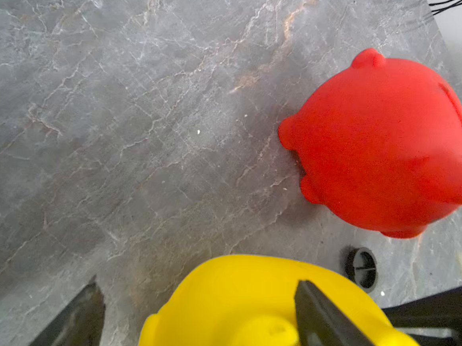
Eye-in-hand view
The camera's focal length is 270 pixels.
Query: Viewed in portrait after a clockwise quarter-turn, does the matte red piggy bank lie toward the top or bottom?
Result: Bottom
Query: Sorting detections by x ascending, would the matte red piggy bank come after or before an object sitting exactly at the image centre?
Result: After
